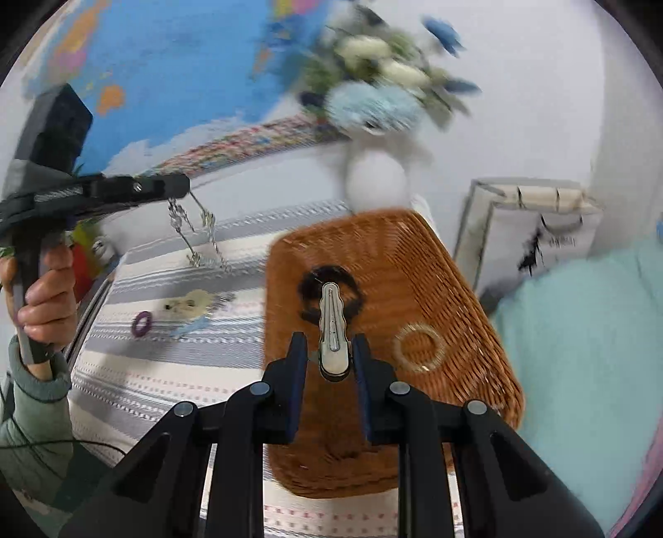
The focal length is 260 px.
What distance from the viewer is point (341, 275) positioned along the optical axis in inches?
10.92

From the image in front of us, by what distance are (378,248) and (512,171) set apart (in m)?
0.339

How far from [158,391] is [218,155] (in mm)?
394

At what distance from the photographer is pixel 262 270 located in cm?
37.9

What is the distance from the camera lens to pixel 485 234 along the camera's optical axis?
1.209 ft

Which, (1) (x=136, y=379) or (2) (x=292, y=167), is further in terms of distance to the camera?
(2) (x=292, y=167)

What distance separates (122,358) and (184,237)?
28.0 centimetres

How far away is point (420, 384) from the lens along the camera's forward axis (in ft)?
0.677

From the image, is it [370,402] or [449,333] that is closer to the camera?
[370,402]

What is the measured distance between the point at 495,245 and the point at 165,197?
0.466 meters

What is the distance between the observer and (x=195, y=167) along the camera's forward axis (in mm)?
402

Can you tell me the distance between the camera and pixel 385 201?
12.88 inches

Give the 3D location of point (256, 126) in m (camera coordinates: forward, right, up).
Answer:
(0.355, -0.121, 0.247)

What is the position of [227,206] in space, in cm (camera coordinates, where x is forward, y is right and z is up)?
(46.7, -20.4, 13.9)

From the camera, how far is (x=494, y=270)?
0.416 metres

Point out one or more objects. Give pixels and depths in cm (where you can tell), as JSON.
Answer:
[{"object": "white vase", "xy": [375, 182], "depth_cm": 31.5}, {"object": "black hair tie", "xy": [307, 290]}, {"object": "clear ring", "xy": [419, 350]}, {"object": "wicker basket", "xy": [452, 290], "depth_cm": 22.3}]

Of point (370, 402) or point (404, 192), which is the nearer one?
point (370, 402)

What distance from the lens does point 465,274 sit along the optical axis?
51.2 centimetres
